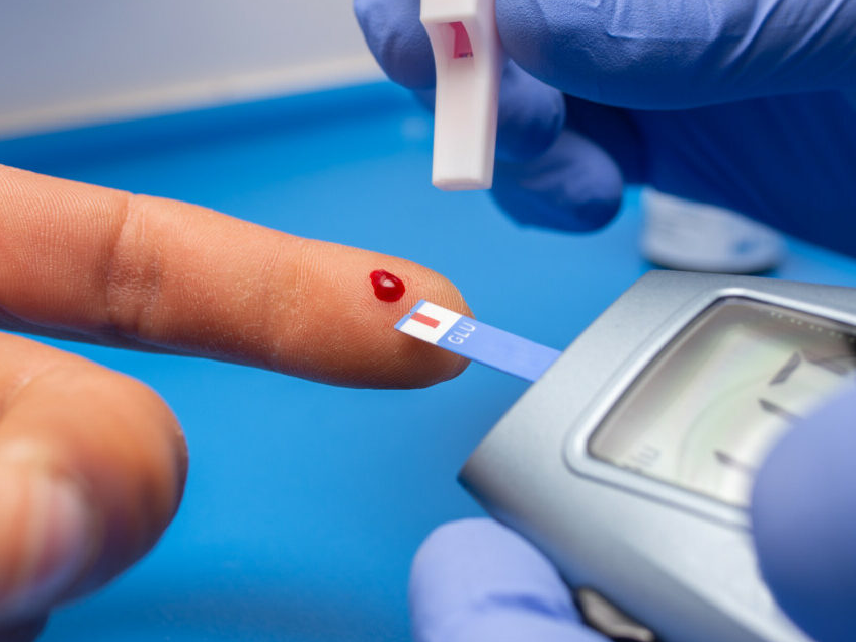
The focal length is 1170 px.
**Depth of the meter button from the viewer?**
11.6 cm

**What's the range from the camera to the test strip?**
14.5 cm

